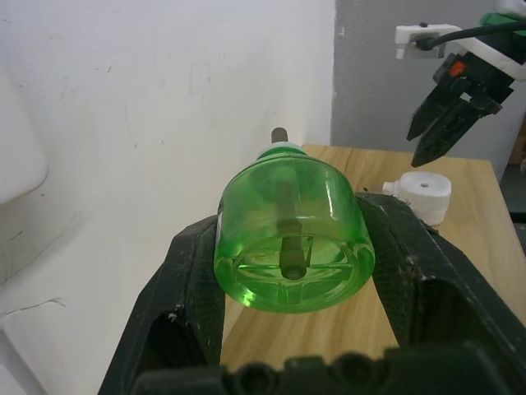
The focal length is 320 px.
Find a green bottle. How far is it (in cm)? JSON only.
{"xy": [294, 253], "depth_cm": 7.9}
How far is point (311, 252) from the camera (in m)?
0.080
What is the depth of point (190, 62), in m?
0.293
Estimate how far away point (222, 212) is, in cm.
9.0
